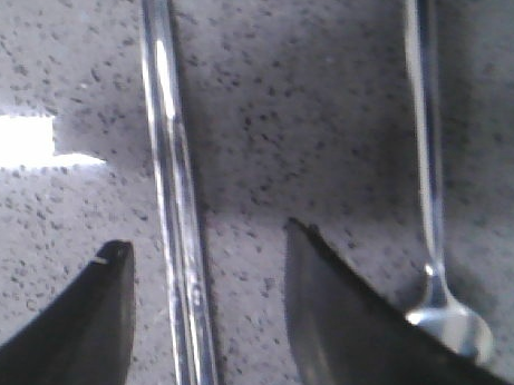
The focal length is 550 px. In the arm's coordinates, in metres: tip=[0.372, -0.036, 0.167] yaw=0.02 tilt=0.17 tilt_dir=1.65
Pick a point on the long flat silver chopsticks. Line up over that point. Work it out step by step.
Long flat silver chopsticks: pixel (166, 152)
Spot straight below the gripper: (216, 202)
Gap right in the picture: about -0.015 m
Gap up in the picture: about 0.016 m
Picture right, in the arm's axes = (cos(yaw), sin(yaw)) = (cos(0.02), sin(0.02)) = (1.000, 0.020)
Picture up, in the arm's axes = (-sin(yaw), cos(yaw)) = (-0.020, 1.000)
Move = gap right * picture right + gap up * picture up = -0.015 * (1.000, 0.020) + 0.016 * (-0.020, 1.000) = (-0.015, 0.016) m
Target = tip + move = (0.372, -0.036) + (-0.015, 0.016) = (0.357, -0.020) m
Distance to move = sqrt((-0.015)^2 + 0.016^2) = 0.022 m
Lined up to begin with (within 0.02 m)? 0.022 >= 0.02, so no
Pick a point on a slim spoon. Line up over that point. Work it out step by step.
Slim spoon: pixel (428, 129)
Spot straight below the gripper: (216, 202)
Gap right in the picture: about 0.062 m
Gap up in the picture: about 0.022 m
Picture right, in the arm's axes = (cos(yaw), sin(yaw)) = (cos(0.02), sin(0.02)) = (1.000, 0.020)
Picture up, in the arm's axes = (-sin(yaw), cos(yaw)) = (-0.020, 1.000)
Move = gap right * picture right + gap up * picture up = 0.062 * (1.000, 0.020) + 0.022 * (-0.020, 1.000) = (0.062, 0.023) m
Target = tip + move = (0.372, -0.036) + (0.062, 0.023) = (0.434, -0.013) m
Distance to move = sqrt(0.062^2 + 0.023^2) = 0.066 m
Lined up to begin with (within 0.02 m)? 0.066 >= 0.02, so no
